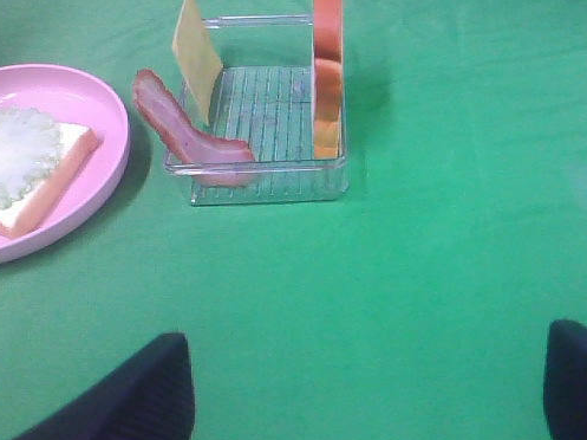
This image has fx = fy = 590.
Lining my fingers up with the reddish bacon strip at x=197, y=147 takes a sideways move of 11.7 centimeters left.
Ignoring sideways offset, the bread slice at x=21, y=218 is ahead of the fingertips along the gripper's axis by 30.1 centimeters.
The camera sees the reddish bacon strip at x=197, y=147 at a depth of 44.7 centimeters.
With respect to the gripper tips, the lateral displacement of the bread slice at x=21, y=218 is 23.7 centimeters left.
